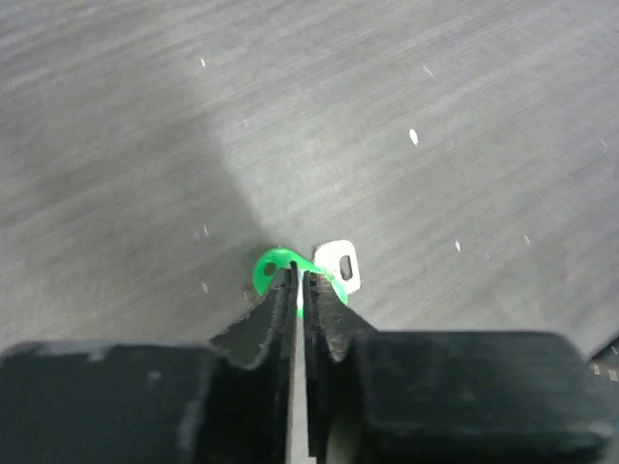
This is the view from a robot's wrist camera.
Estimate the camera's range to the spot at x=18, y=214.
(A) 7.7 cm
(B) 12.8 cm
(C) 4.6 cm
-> B
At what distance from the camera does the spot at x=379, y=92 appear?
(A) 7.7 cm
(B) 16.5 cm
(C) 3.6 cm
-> B
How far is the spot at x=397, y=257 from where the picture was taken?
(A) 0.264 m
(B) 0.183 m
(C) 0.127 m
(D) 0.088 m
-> B
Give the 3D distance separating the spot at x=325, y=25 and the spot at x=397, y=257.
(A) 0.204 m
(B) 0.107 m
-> B
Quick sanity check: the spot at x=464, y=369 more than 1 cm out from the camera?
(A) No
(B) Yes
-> B
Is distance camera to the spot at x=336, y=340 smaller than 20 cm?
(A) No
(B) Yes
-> B
